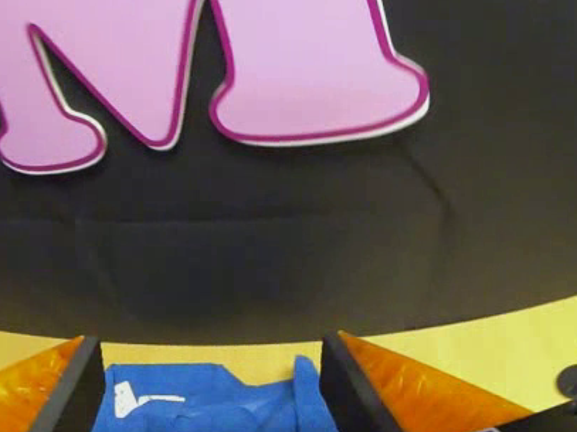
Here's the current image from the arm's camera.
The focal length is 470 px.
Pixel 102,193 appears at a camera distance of 36.5 centimetres.
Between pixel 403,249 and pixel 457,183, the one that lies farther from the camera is pixel 403,249.
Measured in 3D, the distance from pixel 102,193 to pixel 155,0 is 19.7 centimetres.
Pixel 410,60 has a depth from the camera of 27.5 centimetres.
